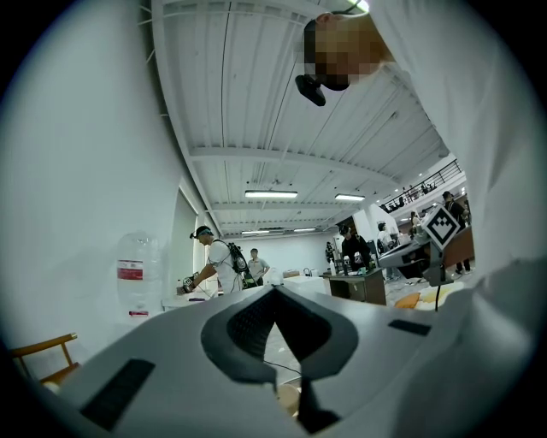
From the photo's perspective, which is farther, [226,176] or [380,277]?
[226,176]

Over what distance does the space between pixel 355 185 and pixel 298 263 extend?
150.47 inches

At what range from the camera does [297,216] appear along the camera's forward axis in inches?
211.64

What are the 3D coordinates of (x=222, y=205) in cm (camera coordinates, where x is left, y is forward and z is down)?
(158.9, 385.5, -42.5)

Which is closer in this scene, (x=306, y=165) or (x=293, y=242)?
(x=306, y=165)

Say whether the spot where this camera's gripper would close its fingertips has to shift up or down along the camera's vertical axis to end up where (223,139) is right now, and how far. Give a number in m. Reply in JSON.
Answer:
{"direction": "up", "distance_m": 1.375}

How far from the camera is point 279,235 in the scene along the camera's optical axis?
5726 millimetres

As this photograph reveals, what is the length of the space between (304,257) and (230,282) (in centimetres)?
455.7

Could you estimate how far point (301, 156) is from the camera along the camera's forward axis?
2367mm

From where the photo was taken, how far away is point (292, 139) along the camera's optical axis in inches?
79.85

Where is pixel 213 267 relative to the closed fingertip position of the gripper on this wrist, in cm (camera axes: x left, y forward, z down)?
(76.3, 136.5, 55.1)

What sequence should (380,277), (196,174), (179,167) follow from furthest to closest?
(196,174), (179,167), (380,277)

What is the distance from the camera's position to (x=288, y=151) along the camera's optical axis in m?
2.311

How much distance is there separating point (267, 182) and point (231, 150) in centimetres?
133.3

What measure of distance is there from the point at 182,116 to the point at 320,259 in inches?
253.22

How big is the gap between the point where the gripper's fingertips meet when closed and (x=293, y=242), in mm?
5724

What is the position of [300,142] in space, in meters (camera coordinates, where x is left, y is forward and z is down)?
(-0.491, 2.115, -1.403)

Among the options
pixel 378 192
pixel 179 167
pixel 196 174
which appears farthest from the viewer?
pixel 378 192

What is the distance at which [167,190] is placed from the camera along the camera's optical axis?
144.5cm

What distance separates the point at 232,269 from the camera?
1557 millimetres

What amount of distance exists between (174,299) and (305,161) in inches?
117.66

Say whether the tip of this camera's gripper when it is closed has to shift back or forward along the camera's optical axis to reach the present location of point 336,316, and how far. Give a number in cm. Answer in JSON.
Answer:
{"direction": "back", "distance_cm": 5.2}

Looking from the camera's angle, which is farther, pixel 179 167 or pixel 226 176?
pixel 226 176

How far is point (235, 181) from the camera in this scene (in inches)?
117.51

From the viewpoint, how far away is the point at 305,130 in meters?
1.871

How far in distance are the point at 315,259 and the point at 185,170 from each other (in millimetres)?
5709

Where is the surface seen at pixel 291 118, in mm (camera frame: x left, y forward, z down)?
(-280, 1653, -1536)
